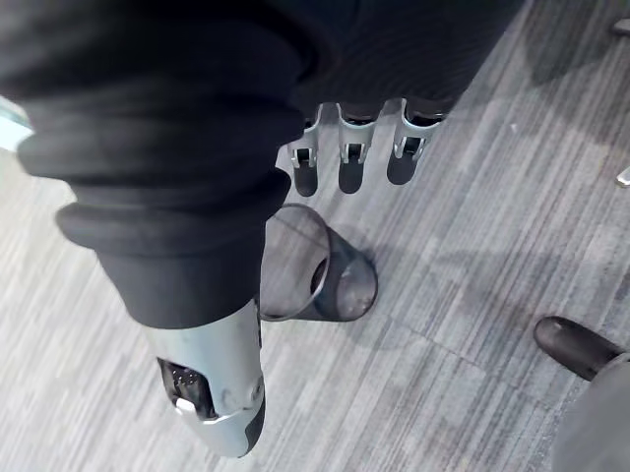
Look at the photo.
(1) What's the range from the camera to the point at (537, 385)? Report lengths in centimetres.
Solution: 48.4cm.
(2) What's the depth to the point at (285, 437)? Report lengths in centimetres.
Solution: 67.4cm.
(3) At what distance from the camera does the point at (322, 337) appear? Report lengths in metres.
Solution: 0.690m.
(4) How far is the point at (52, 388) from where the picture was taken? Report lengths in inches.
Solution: 55.5in.
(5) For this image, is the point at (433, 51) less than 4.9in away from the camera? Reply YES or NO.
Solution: YES.
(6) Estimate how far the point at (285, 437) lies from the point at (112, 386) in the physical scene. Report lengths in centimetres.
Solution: 82.3cm.
